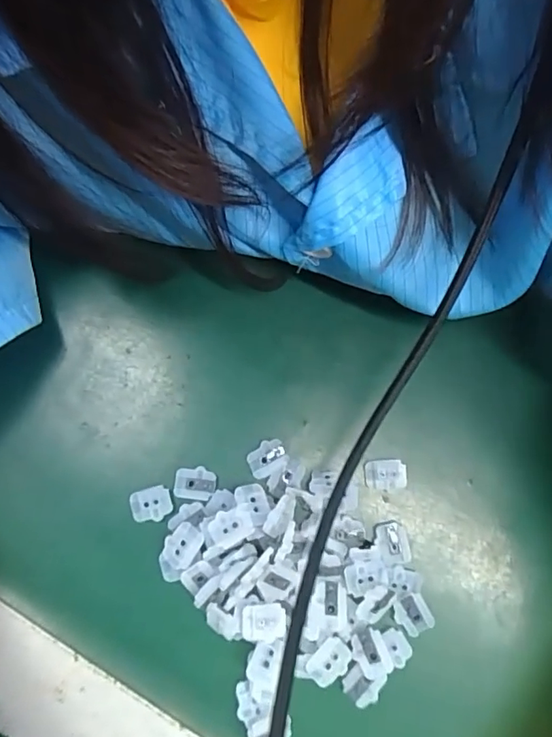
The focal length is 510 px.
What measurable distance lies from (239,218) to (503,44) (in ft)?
0.404

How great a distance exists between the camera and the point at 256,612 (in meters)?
0.253

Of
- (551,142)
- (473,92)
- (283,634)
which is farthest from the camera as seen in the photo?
(283,634)

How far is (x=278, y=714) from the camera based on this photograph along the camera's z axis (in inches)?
6.53

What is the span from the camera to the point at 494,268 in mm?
226

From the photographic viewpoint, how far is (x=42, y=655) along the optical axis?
0.849ft

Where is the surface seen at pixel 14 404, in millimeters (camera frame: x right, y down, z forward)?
(-158, 22, 309)

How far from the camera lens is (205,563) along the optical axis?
0.846ft

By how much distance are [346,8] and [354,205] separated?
0.071m

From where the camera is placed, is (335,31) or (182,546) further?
(182,546)

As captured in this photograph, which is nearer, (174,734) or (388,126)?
(388,126)

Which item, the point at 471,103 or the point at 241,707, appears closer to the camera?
the point at 471,103

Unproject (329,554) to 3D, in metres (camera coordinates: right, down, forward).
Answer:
(0.027, 0.094, 0.259)

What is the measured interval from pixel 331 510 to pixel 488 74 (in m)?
0.178

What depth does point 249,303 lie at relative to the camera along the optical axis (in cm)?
30.4

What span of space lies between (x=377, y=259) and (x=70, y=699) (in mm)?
262

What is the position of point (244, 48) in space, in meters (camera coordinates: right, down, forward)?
(-0.012, -0.118, 0.189)

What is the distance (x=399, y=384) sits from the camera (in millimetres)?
234

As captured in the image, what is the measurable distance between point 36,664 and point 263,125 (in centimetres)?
27.8

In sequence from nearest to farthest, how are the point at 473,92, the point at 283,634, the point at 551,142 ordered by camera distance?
the point at 551,142 → the point at 473,92 → the point at 283,634

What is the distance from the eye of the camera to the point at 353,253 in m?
0.230

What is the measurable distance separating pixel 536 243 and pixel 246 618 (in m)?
0.215

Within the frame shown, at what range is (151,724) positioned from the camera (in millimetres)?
254
